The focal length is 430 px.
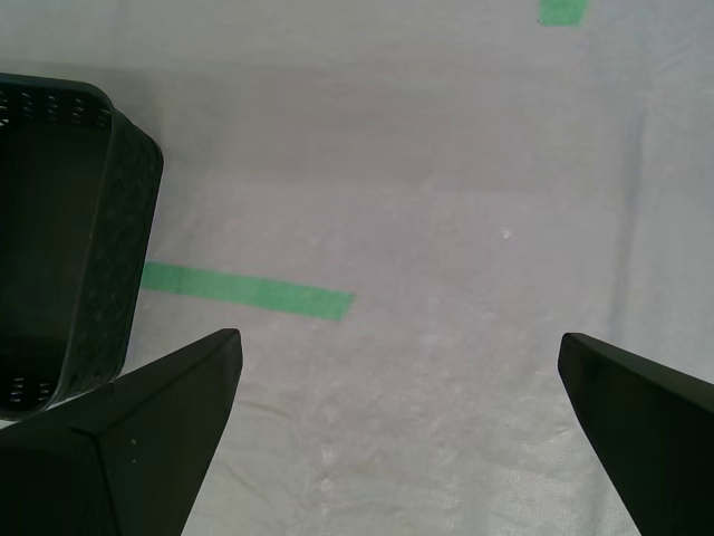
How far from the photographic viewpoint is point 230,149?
29.5 centimetres

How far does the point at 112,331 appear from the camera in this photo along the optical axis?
271 mm

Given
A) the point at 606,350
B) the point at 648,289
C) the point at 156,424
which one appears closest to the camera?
the point at 156,424

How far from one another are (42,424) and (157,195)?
0.270m

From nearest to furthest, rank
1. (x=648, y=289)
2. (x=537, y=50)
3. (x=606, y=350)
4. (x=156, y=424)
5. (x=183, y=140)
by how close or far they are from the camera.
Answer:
(x=156, y=424) < (x=606, y=350) < (x=648, y=289) < (x=537, y=50) < (x=183, y=140)

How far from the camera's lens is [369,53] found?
289 millimetres

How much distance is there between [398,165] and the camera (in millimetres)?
281

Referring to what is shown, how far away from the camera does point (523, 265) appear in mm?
266

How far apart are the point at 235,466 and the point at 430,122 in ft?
0.841

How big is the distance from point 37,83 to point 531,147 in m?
0.303

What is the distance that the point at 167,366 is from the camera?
0.080 metres

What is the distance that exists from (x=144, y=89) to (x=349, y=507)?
1.041 feet

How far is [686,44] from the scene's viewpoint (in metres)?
0.264

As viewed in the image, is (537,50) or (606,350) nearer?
(606,350)

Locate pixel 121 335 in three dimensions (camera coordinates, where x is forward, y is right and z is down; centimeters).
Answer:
(28.1, -16.0, 4.3)

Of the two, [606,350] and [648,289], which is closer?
[606,350]

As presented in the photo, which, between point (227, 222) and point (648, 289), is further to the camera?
point (227, 222)

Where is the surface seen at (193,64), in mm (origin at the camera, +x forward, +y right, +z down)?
(303, -121, -147)

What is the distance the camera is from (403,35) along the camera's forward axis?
0.943 ft

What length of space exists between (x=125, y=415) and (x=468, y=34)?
0.301 meters

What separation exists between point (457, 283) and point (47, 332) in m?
0.283

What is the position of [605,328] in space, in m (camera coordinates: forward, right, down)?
(0.258, 0.145, 0.035)

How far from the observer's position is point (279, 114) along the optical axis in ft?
0.961
